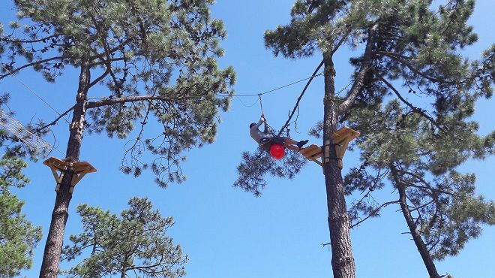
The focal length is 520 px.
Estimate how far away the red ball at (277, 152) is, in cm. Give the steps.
Edges: (269, 151), (285, 151)
Actual span ≈ 18.5 cm
Span in the image = 285 - 269 = 16 px
Distance from the camera = focal length × actual span / span in the image = 520 × 18.5 / 16 = 601.2 cm
